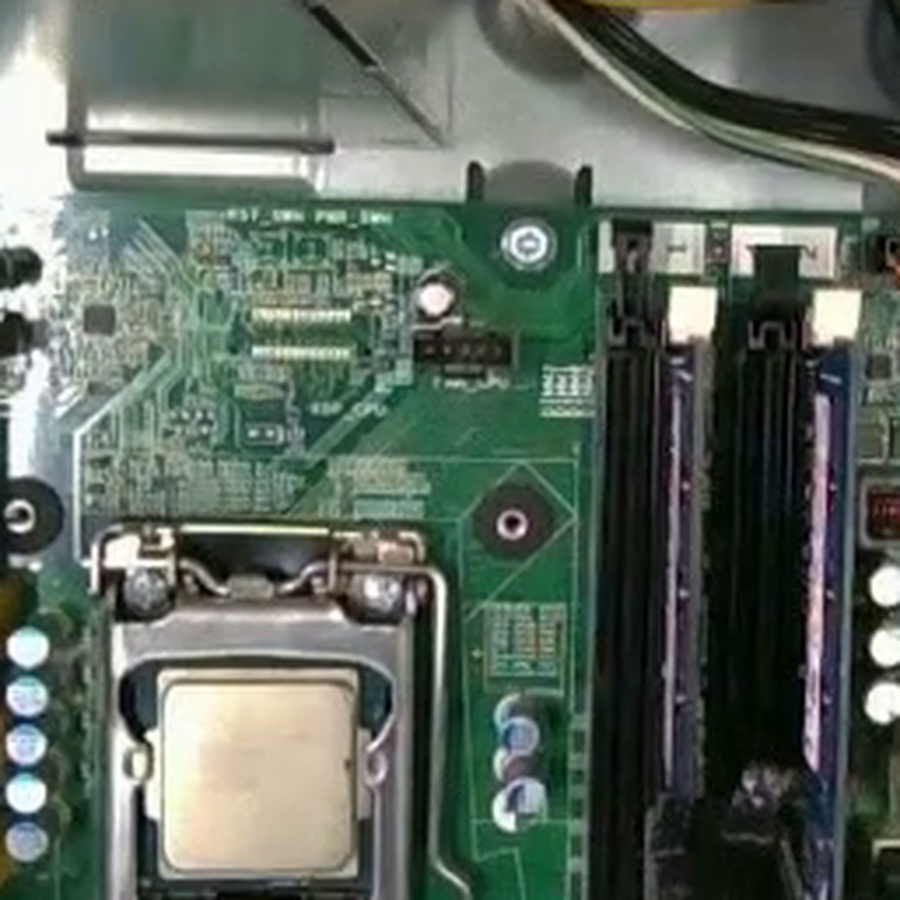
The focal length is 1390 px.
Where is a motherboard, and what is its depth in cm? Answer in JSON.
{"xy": [89, 618], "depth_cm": 21.2}
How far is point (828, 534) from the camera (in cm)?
20.0
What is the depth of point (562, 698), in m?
0.22
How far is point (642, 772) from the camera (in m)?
0.21
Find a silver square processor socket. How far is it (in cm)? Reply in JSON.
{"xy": [260, 747], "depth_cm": 21.0}
